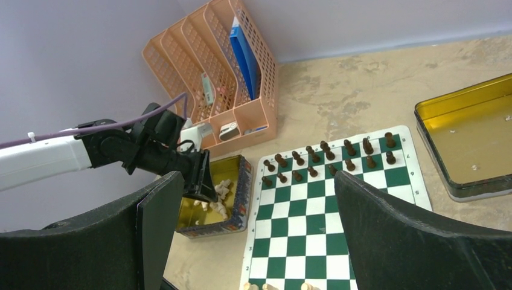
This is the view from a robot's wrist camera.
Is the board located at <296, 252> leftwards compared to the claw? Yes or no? No
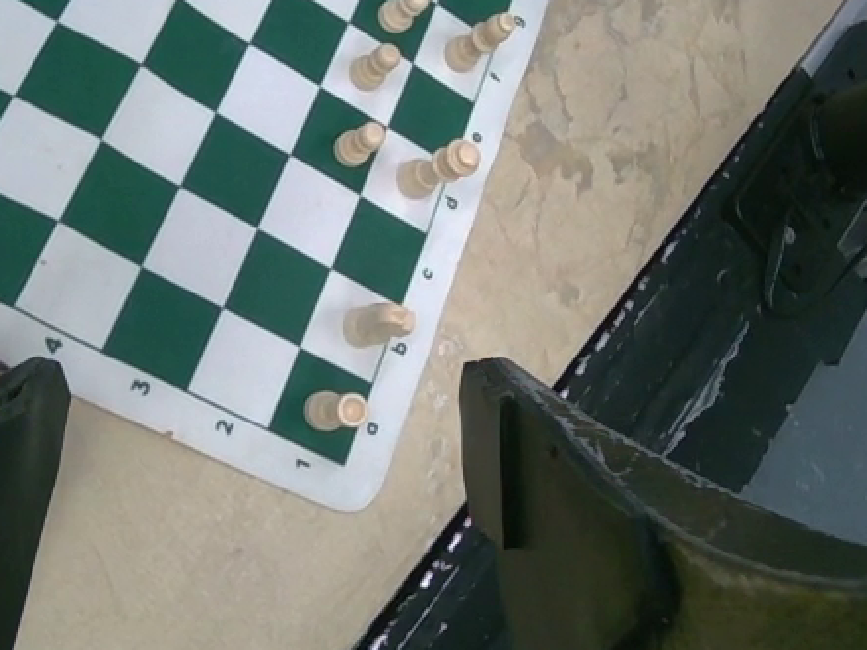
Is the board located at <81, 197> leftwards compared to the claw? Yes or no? Yes
